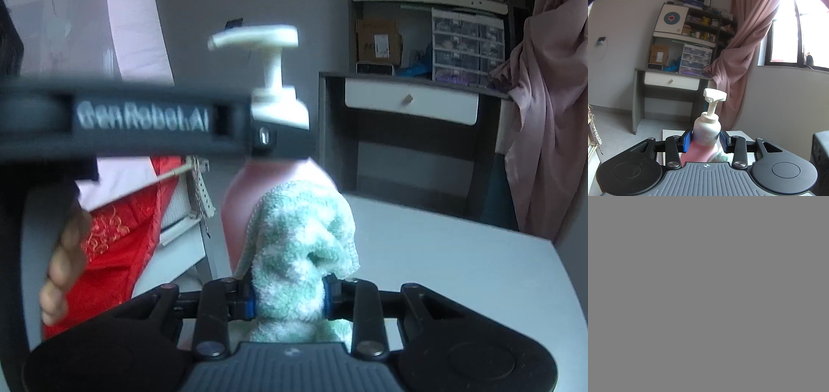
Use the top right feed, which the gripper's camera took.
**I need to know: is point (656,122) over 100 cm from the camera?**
Yes

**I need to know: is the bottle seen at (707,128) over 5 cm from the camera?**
Yes

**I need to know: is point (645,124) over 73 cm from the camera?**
Yes

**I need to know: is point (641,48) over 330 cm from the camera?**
No

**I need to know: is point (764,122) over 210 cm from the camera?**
No

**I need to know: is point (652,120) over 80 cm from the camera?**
Yes

